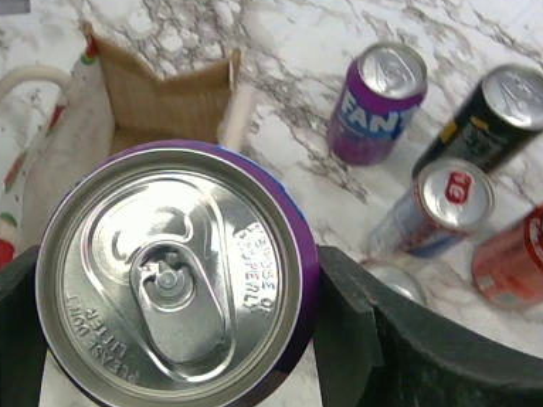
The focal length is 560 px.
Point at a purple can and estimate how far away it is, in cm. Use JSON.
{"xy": [383, 91], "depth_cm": 42.4}
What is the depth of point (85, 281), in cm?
11.7
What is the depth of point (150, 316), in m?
0.114
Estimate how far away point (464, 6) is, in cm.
60.1
